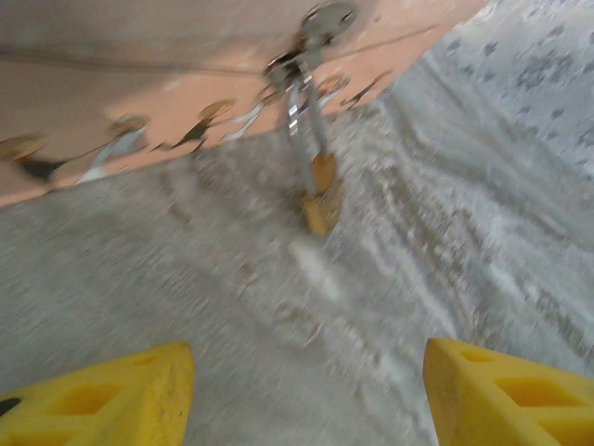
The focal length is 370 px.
[request] Checking alignment with the pink box at x=140, y=74: does the arm go left or right? Reply in plain English.
[reply] Confirmed: left.
[request] Estimate how far the small brass padlock at x=320, y=190 sits to the left or right of the gripper tips. I need it in inches. Reply in plain English.
[reply] 0.3 inches right, roughly.
[request] How far must I push the gripper forward so the fingertips line up with the small brass padlock at x=320, y=190? I need it in inches. Reply in plain English.
[reply] 3.0 inches ahead.
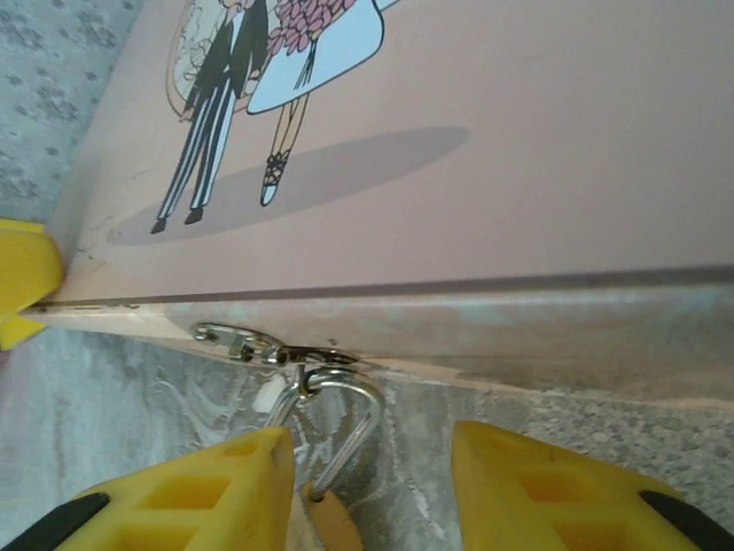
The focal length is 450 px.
[request] Checking alignment with the pale scrap at x=273, y=396: does the arm go left or right? Reply in plain English.
[reply] Confirmed: left.
[request] Estimate how far the silvery hasp at x=247, y=342 sits to the left or right of the gripper tips. I need it in inches. Reply in plain English.
[reply] 1.0 inches left, roughly.
[request] How far must I push the gripper forward so the fingertips line up with the pale scrap at x=273, y=396? I need it in inches. Reply in plain English.
[reply] 2.9 inches ahead.
